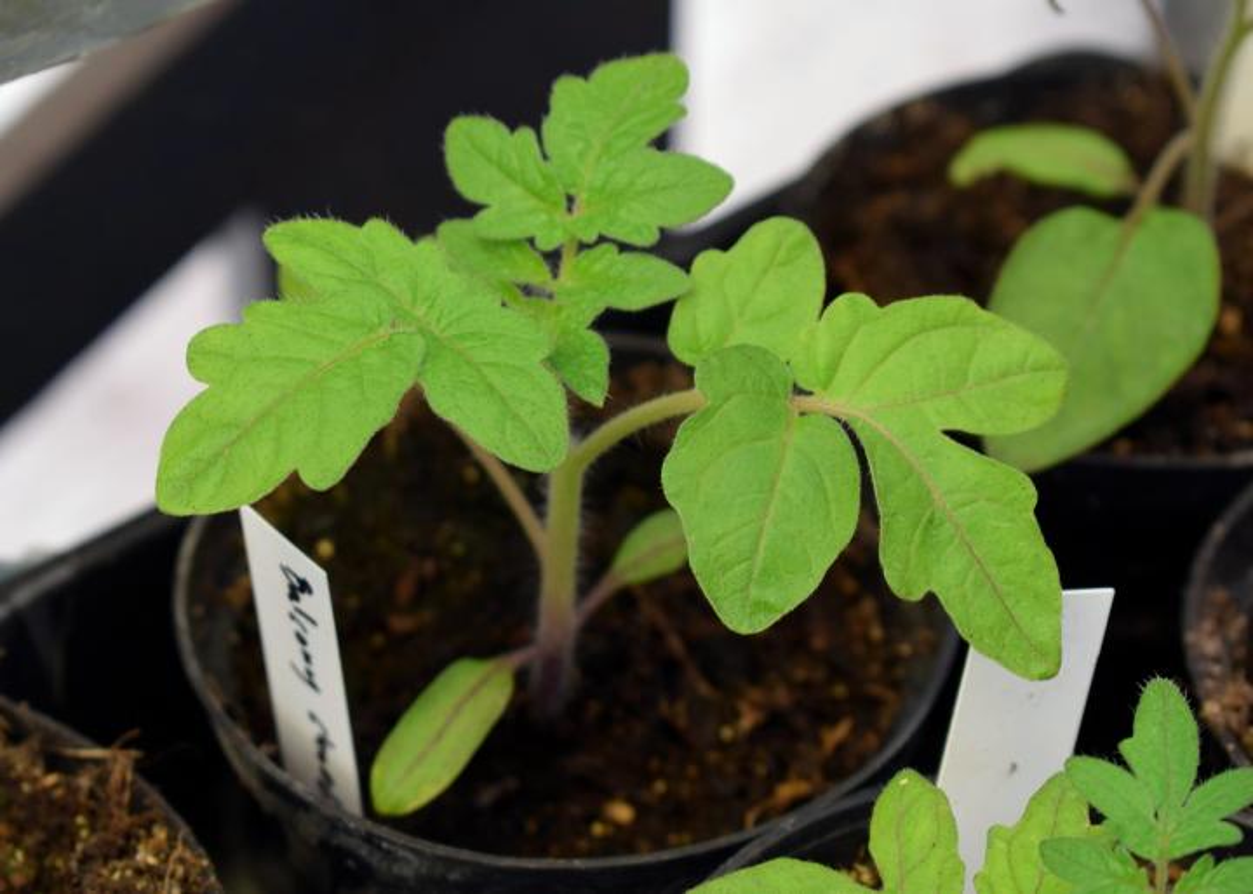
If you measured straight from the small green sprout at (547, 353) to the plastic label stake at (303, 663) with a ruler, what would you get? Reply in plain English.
That's roughly 5.8cm.
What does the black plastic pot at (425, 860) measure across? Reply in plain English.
My estimate is 7.9cm.
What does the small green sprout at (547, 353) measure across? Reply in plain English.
Around 8.8cm across.
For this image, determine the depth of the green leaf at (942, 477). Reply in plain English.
27.1cm or so.
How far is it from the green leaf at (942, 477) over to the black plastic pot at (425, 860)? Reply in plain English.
Close to 7.7cm.
